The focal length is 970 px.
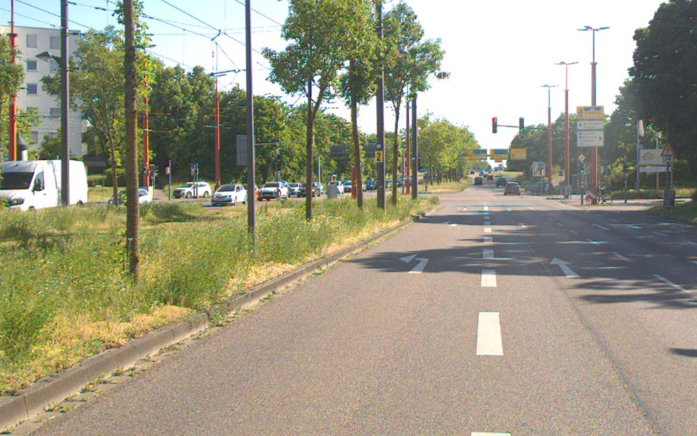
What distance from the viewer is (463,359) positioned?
8.56 meters

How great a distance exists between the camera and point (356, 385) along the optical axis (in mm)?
7502

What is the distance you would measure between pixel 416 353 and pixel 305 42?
14.0 meters

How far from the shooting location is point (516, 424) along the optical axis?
6303 millimetres

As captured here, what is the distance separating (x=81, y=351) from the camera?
7.84 m

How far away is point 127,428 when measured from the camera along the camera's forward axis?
6284mm

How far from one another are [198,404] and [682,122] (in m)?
45.9

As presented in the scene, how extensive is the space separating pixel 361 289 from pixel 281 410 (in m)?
7.53

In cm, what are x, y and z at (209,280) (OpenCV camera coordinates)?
(-151, 65, 1077)

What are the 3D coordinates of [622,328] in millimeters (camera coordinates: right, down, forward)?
(2985, 1154, 10450)

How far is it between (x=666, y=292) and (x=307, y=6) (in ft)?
33.6

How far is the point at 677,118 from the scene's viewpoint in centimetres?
4859

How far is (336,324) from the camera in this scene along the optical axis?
10.7 meters

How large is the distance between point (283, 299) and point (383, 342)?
355 centimetres

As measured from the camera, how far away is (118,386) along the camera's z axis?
7579mm

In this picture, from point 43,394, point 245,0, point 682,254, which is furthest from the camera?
point 682,254

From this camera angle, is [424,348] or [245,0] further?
[245,0]

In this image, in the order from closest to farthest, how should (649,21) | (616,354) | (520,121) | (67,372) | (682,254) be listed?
1. (67,372)
2. (616,354)
3. (682,254)
4. (649,21)
5. (520,121)

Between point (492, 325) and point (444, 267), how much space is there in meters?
7.59

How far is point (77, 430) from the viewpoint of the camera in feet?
20.5

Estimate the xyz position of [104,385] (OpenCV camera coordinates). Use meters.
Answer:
(-1.83, 1.20, 7.55)

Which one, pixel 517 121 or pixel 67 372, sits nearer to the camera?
pixel 67 372

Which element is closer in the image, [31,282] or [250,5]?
[31,282]
